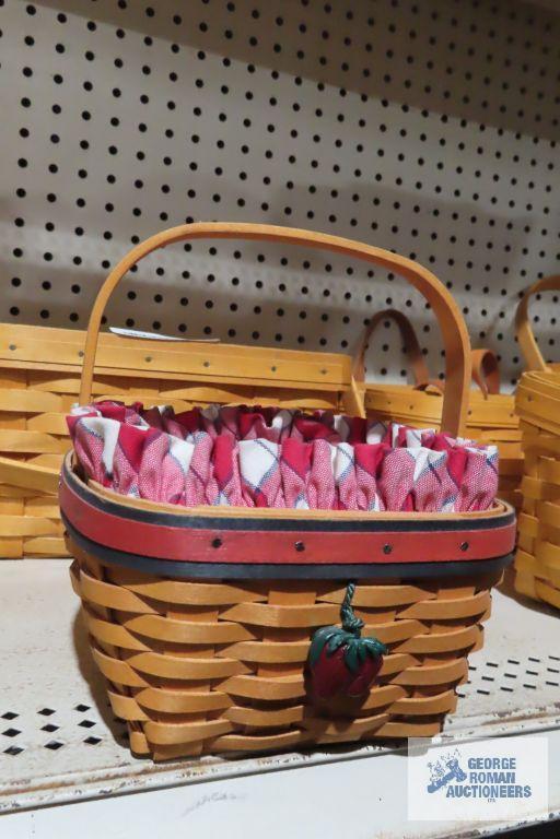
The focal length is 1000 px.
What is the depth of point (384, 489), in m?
0.492
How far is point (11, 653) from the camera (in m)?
0.576
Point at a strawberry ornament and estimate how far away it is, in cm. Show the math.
Position in the image: (343, 657)
Edge pixels: (331, 698), (354, 585)
Apparent size = √((354 - 331)² + (698 - 585)²) = 115 px
Actual size ≈ 5.3 cm
Depth = focal length × actual size / apparent size = 1000 × 5.3 / 115 = 46.1 cm
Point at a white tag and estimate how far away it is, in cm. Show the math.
Position in the image: (160, 335)
Edge pixels: (109, 331), (219, 342)
Apparent size = √((219 - 109)² + (342 - 331)²) = 111 px
Actual size ≈ 6.8 cm
Depth = focal length × actual size / apparent size = 1000 × 6.8 / 111 = 61.3 cm
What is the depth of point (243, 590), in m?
0.455
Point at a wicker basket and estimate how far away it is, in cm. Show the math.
Position in the image: (279, 581)
Edge pixels: (113, 704), (463, 420)
Apparent size = √((463 - 113)² + (704 - 420)²) = 451 px
Actual size ≈ 21.0 cm
Depth = focal length × actual size / apparent size = 1000 × 21.0 / 451 = 46.6 cm
